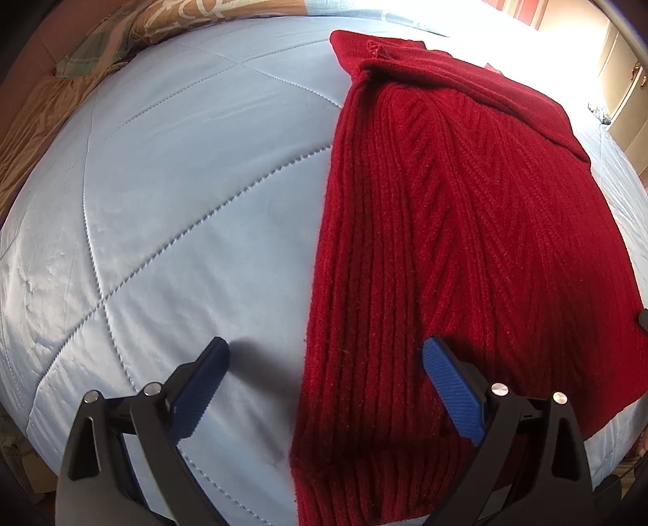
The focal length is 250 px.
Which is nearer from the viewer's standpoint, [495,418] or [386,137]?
[495,418]

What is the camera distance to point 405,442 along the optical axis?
0.090 meters

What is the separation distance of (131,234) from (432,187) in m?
0.209

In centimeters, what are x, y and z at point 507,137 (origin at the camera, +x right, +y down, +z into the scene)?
(18.0, -12.7, 17.2)

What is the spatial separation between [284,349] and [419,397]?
69 millimetres

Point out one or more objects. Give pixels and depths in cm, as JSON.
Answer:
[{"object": "sweater", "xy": [466, 227], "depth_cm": 13.2}, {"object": "bed", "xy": [170, 194], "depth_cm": 15.0}]

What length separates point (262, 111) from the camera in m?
0.189

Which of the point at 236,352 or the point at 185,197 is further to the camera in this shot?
the point at 185,197

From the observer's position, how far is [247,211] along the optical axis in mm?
144

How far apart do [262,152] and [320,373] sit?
150 millimetres

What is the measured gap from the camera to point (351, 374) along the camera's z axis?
0.101 m

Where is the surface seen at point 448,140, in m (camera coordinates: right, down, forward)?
(0.099, -0.100, 0.163)

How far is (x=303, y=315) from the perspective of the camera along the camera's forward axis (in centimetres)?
12.2

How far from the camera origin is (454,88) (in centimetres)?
20.2

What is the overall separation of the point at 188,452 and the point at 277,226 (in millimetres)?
141

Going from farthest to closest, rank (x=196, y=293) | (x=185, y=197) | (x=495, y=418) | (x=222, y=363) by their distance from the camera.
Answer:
1. (x=185, y=197)
2. (x=196, y=293)
3. (x=222, y=363)
4. (x=495, y=418)

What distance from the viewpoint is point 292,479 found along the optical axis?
9.1 cm

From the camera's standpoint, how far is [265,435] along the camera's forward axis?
9.9 centimetres
